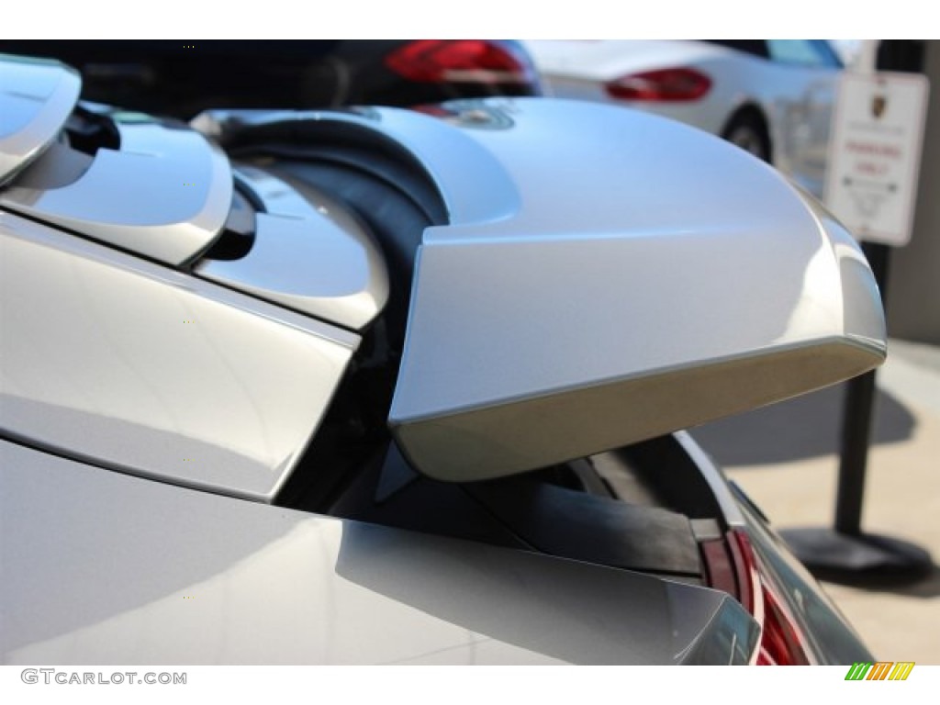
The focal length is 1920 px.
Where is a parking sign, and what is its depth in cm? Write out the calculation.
Position in the image: (876, 153)
Endpoints: (870, 240), (882, 72)
Size in the image = √((882 − 870)² + (240 − 72)²) = 168 px
Physical size ≈ 41.0 cm
Depth = focal length × physical size ÷ size in the image = 1920 × 41.0 ÷ 168 = 468.6 cm
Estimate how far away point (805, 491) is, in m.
5.157
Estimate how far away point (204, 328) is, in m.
2.637
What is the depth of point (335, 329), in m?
2.674
